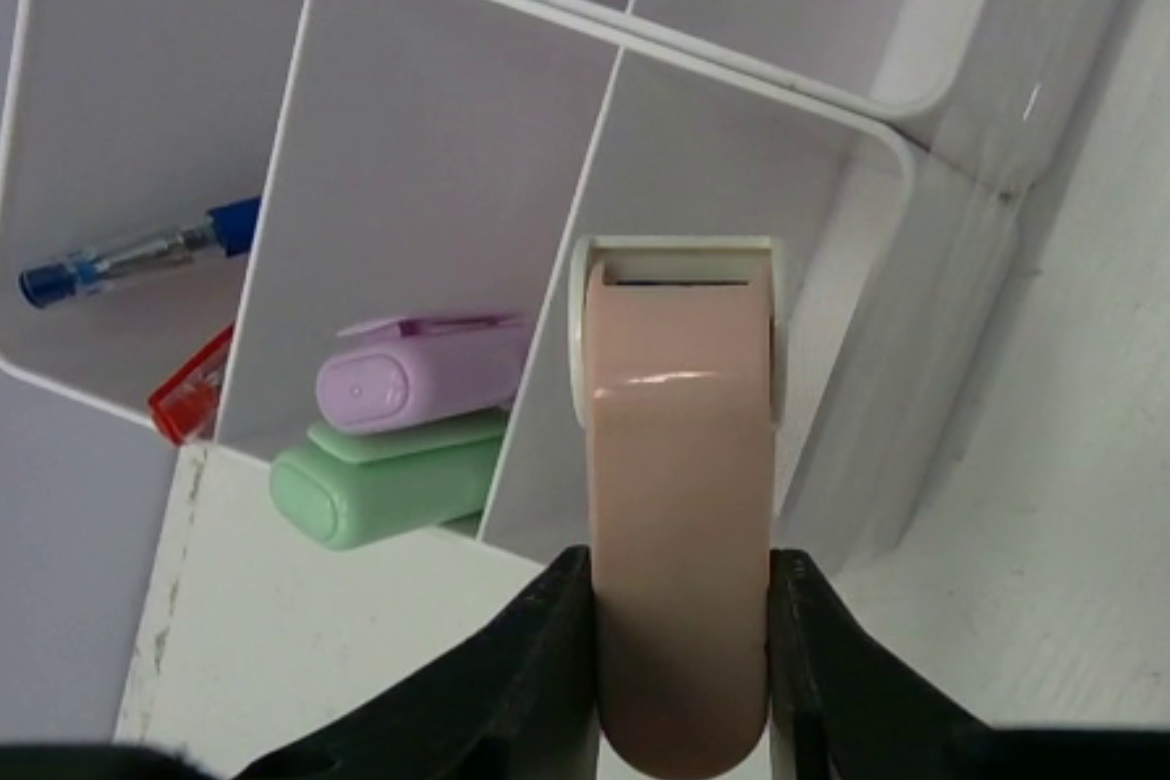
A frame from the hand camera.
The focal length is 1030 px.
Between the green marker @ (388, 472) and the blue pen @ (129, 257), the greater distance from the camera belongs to the blue pen.
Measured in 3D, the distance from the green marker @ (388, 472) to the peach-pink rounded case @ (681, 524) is 7.2 centimetres.
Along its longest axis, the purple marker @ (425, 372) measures 3.5 centimetres.
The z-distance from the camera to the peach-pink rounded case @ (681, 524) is 12.2 centimetres.
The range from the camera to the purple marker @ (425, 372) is 16.3 centimetres.
